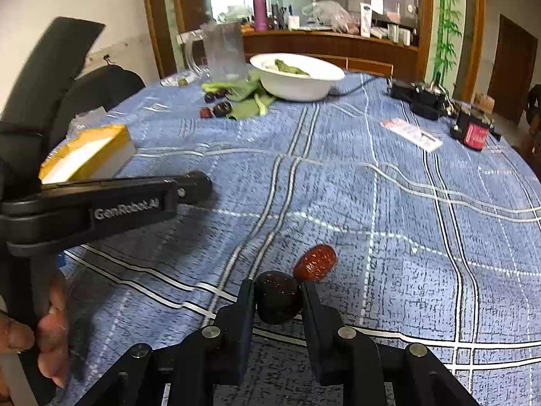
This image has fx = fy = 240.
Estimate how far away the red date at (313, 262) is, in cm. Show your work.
True size: about 1.9 cm
Edge pixels: (304, 253), (326, 275)
Apparent size = sqrt((326 - 304)^2 + (275 - 253)^2) = 31 px
Distance = focal length * true size / apparent size = 240 * 1.9 / 31 = 14.7 cm
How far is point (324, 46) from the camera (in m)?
0.786
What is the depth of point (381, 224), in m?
0.164
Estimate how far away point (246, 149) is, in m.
0.239
